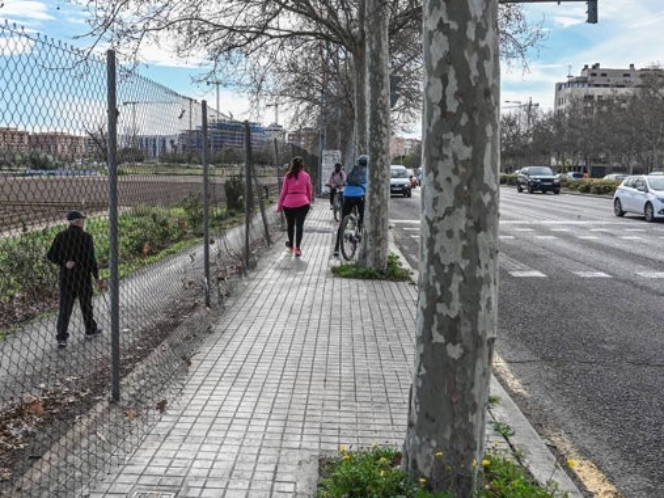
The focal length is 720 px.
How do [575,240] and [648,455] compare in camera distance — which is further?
[575,240]

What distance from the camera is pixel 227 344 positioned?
22.0 feet

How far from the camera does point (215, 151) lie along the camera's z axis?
31.2ft

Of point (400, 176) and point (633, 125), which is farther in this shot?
point (633, 125)

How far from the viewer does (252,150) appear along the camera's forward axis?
1207 cm

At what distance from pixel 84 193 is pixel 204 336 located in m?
2.30

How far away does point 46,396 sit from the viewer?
5.29 meters

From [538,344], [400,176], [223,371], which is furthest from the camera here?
[400,176]

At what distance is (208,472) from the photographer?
12.7 ft

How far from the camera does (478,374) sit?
338cm

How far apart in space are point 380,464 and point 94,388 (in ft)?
9.48

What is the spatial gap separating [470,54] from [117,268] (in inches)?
116

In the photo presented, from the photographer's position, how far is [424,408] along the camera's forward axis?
11.3 ft

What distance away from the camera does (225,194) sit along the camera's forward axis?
595 inches

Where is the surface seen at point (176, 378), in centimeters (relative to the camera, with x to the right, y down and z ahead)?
(-123, 102, 565)

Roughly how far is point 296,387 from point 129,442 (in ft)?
4.82

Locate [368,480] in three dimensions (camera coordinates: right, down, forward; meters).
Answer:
(0.18, 1.12, 3.49)

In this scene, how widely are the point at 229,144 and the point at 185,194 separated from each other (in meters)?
1.29

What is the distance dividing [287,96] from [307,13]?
13196mm

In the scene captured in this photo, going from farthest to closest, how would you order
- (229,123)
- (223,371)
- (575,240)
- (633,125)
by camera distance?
(633,125)
(575,240)
(229,123)
(223,371)

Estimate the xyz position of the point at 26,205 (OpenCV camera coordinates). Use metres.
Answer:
(-1.95, -0.28, 4.55)

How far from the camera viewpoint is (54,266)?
8.38 metres

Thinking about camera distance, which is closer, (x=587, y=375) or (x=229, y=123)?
(x=587, y=375)
